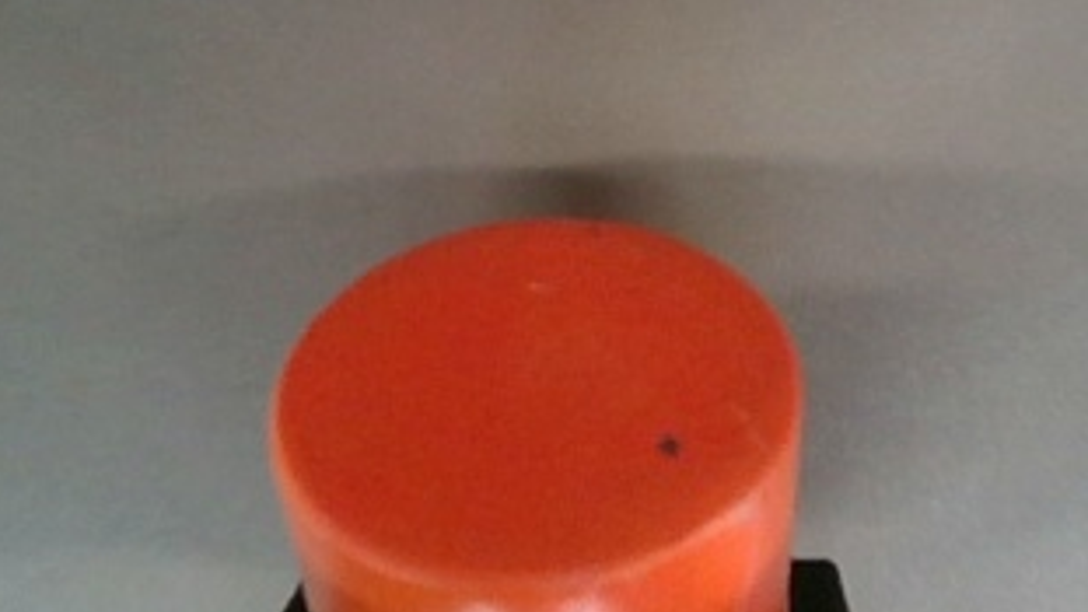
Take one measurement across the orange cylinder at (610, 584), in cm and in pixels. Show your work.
Real size ≈ 4.1 cm
Edge pixels: (306, 584), (785, 584)
Size in pixels = 785 - 306 = 479 px
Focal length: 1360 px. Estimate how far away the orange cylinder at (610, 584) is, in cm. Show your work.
Distance = focal length · real size / size in pixels = 1360 · 4.1 / 479 = 11.6 cm
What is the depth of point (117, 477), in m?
0.175
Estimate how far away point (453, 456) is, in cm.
11.4
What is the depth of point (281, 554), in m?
0.184
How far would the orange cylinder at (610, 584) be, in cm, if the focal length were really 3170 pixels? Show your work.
Distance = focal length · real size / size in pixels = 3170 · 4.1 / 479 = 27.1 cm
